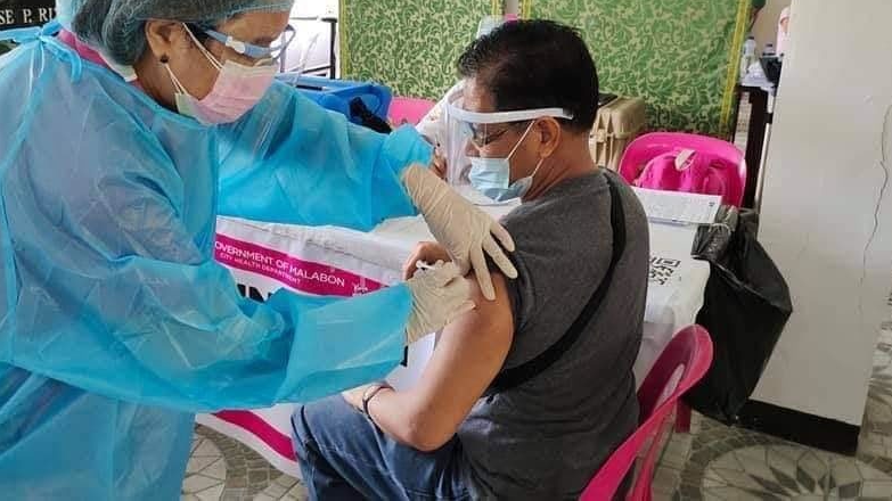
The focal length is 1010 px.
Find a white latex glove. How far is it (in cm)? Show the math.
Position in the image: (460, 227)
Edges: (408, 167), (509, 278)
Size in pixels = √((509 − 408)² + (278 − 167)²) = 150 px
Real size ≈ 24.2 cm
Depth = focal length × real size ÷ size in pixels = 1010 × 24.2 ÷ 150 = 162.9 cm
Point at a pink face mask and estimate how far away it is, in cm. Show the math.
Position in the image: (224, 90)
Edges: (174, 103), (276, 74)
Size in pixels = √((276 − 174)² + (103 − 74)²) = 106 px
Real size ≈ 15.5 cm
Depth = focal length × real size ÷ size in pixels = 1010 × 15.5 ÷ 106 = 147.7 cm
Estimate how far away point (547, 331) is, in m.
1.60
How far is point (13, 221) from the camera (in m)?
1.27
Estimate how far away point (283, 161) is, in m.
1.76
